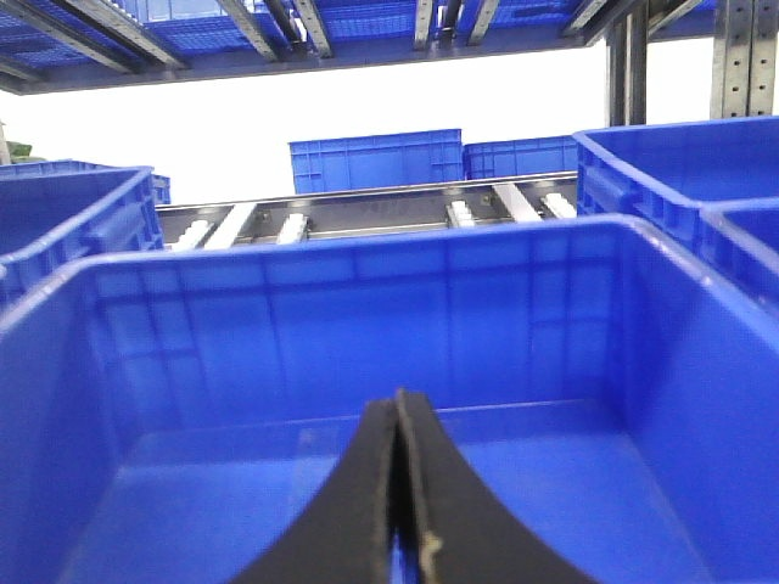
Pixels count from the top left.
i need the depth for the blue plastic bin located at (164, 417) 19 inches
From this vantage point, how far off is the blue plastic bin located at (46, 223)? 30 inches
